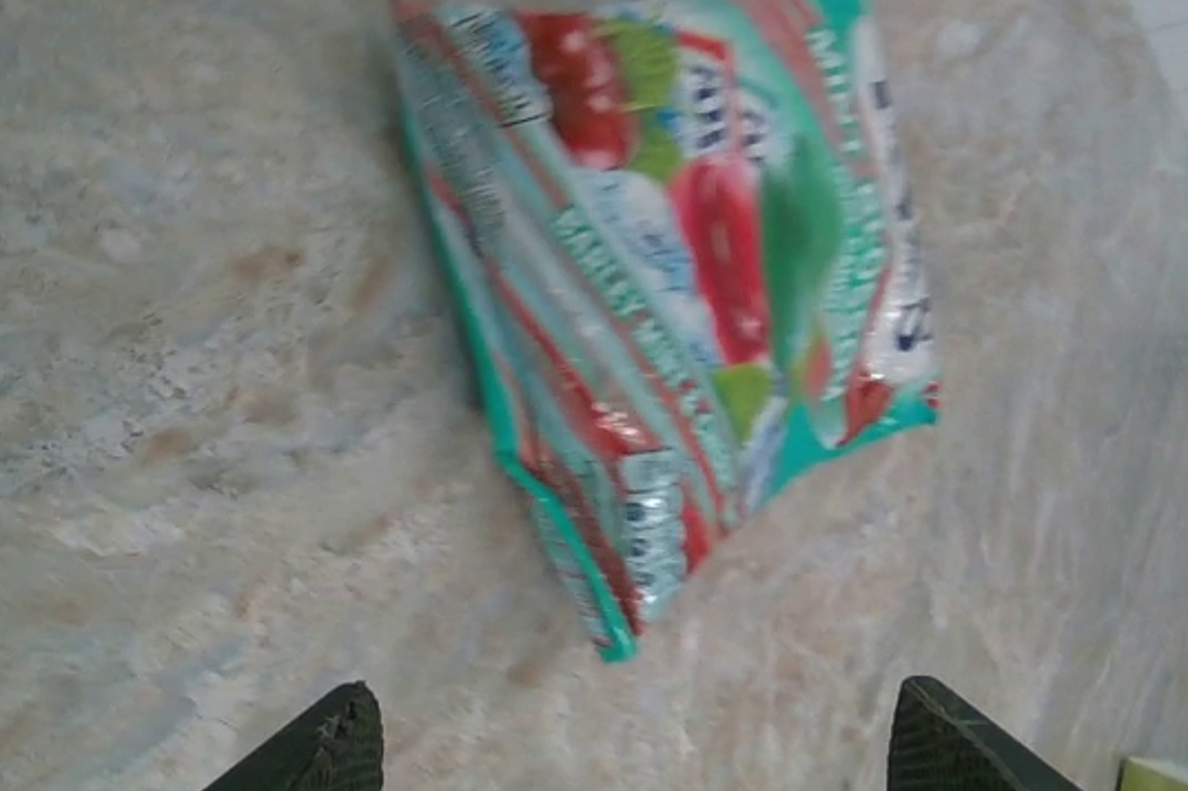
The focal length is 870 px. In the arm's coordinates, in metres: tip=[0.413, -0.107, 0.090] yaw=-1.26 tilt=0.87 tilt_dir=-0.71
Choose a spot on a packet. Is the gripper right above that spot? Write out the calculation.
Packet: pixel (663, 180)
Going straight down, the gripper lands at: (303, 593)
Offset right in the image: about 0.056 m
Offset up in the image: about 0.074 m
Image right, in the arm's axes = (cos(yaw), sin(yaw)) = (cos(-1.26), sin(-1.26)) = (0.306, -0.952)
Image up, in the arm's axes = (-sin(yaw), cos(yaw)) = (0.952, 0.306)
Move = offset right * image right + offset up * image up = 0.056 * (0.306, -0.952) + 0.074 * (0.952, 0.306) = (0.088, -0.031) m
Goal = tip + move = (0.413, -0.107) + (0.088, -0.031) = (0.501, -0.138) m
Length of the move = sqrt(0.088^2 + (-0.031)^2) = 0.093 m
Lined up (within 0.02 m)? 0.093 >= 0.02, so no
